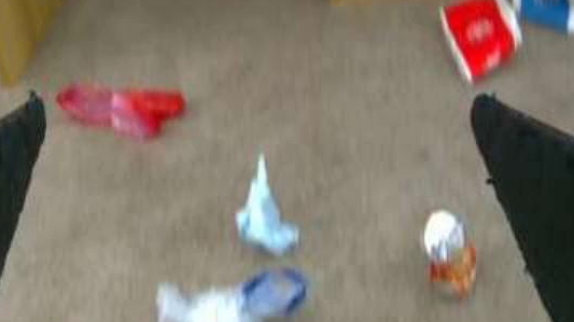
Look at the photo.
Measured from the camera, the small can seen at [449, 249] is 59.6 centimeters away.
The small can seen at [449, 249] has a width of 5.4 centimeters.
